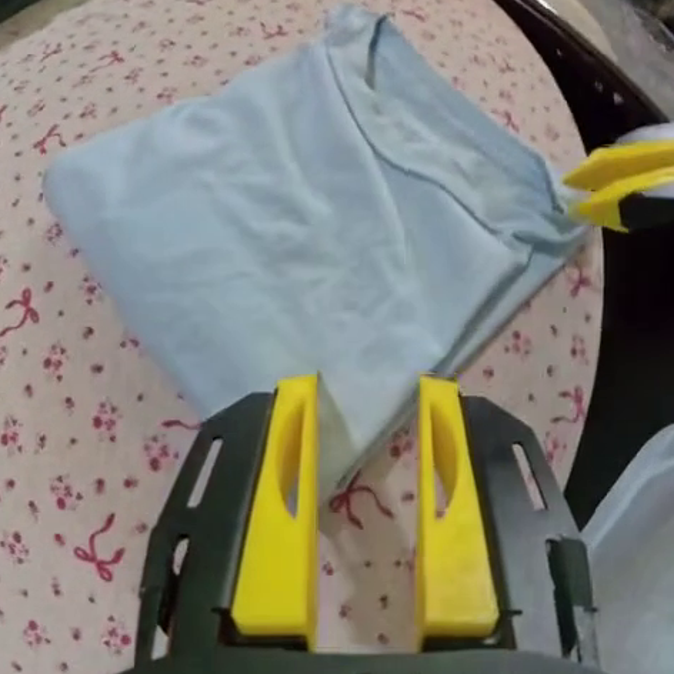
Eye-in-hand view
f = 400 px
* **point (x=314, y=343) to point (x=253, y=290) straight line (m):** 0.038
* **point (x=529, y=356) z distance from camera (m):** 0.211
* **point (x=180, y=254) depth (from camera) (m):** 0.175
